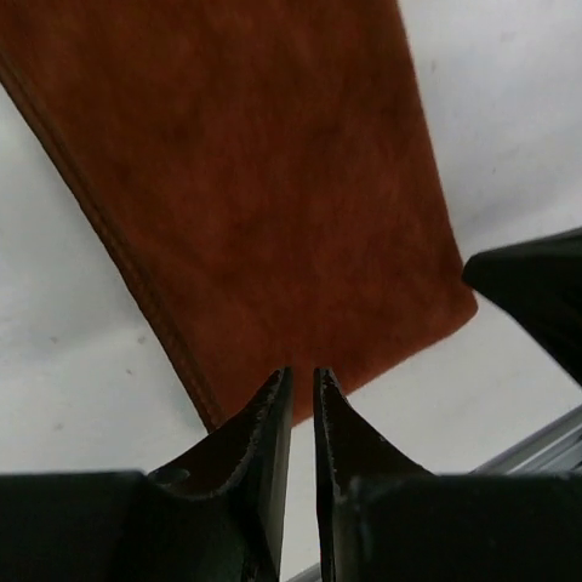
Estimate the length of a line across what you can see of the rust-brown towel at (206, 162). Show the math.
Physical size: about 14.8 cm
Edge pixels: (96, 230), (405, 41)
Size in the image = sqrt((405 - 96)^2 + (230 - 41)^2) = 362 px
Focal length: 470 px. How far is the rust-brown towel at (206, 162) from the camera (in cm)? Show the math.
Depth = focal length * physical size / size in the image = 470 * 14.8 / 362 = 19.2 cm
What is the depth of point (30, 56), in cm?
14.8
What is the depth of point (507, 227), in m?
0.279
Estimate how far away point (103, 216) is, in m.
0.171
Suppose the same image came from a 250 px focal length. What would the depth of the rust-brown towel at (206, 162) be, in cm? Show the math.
Depth = focal length * physical size / size in the image = 250 * 14.8 / 362 = 10.2 cm
